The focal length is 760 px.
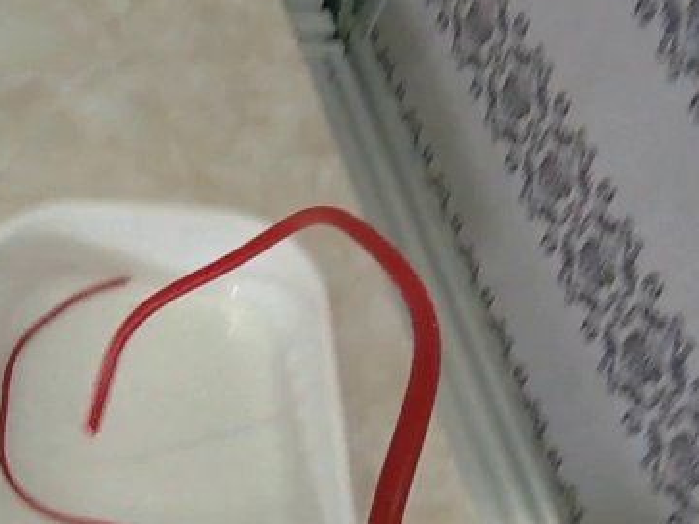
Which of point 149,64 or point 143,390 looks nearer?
point 143,390

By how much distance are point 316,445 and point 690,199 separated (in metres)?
0.217

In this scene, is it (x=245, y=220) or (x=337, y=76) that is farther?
(x=337, y=76)

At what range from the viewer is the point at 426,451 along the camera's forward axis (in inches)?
16.68

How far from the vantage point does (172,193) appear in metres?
0.450

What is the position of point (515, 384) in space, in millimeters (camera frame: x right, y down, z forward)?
(112, 83, 508)

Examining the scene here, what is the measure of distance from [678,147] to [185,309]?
0.871 ft

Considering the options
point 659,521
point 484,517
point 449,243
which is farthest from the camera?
point 449,243

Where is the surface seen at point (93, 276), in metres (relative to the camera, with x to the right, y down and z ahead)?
(-0.134, 0.008, 0.397)

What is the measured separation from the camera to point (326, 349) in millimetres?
359

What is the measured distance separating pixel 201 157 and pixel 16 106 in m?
0.108

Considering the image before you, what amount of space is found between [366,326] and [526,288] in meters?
0.115

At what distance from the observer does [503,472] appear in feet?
1.520

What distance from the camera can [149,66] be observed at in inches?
19.24

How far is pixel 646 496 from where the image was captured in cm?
41.7

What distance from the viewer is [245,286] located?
413 mm

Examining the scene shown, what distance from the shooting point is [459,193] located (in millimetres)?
545
